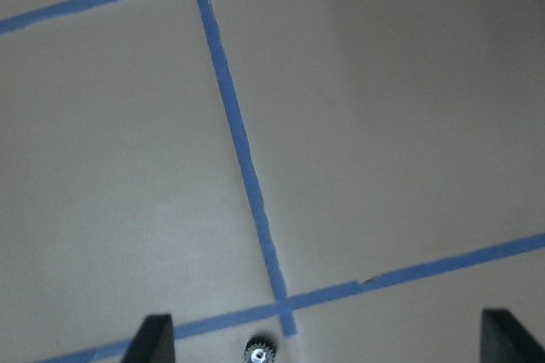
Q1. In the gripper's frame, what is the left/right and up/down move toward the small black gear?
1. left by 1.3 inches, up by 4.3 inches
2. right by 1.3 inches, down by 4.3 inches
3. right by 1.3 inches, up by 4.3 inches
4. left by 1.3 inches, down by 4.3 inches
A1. 4

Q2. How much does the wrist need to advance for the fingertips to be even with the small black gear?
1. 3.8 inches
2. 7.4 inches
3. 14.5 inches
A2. 2

